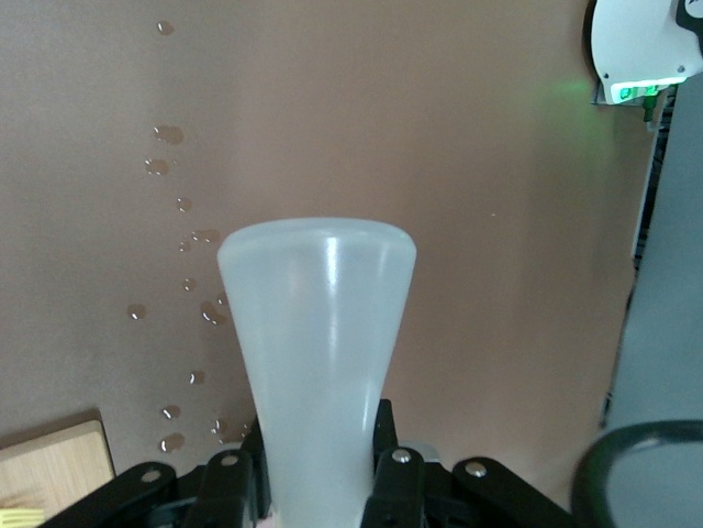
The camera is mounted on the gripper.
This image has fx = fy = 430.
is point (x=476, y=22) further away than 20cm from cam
yep
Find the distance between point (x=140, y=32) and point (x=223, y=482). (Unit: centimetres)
About 29.1cm.
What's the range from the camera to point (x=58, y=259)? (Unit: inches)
Roughly 11.3in from the viewpoint.
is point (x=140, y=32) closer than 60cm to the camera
yep
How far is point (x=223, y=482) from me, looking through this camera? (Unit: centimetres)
Estimated at 10.7cm.
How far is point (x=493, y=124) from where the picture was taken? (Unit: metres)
Roughly 0.477m.
